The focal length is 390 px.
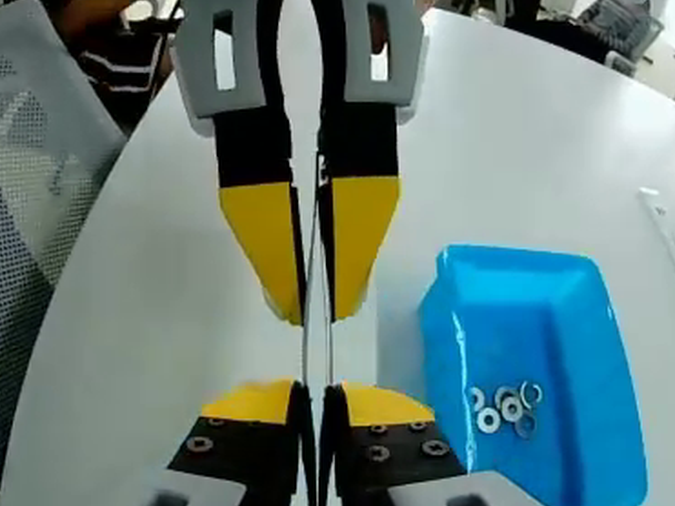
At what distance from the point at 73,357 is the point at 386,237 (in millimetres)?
220

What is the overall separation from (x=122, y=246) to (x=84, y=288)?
40 mm

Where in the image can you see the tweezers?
[315, 312]

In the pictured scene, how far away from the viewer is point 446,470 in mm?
66

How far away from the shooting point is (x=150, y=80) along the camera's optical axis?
2.035 feet

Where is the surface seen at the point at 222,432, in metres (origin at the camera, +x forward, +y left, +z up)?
(0.077, 0.025, -0.041)

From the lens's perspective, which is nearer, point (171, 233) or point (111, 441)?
point (111, 441)

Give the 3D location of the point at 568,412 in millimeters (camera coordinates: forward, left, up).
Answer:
(205, -151, -109)

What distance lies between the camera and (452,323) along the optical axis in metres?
0.186

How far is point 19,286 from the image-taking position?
0.643ft

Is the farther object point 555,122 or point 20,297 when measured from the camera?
point 555,122

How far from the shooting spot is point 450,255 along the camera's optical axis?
20.3 cm

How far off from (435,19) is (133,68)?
576 mm

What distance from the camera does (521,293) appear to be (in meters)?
0.238

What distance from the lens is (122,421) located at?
16.8 cm

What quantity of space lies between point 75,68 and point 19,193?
109 millimetres

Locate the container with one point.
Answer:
(564, 401)

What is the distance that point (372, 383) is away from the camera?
8.20 inches

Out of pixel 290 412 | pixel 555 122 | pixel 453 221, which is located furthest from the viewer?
pixel 555 122
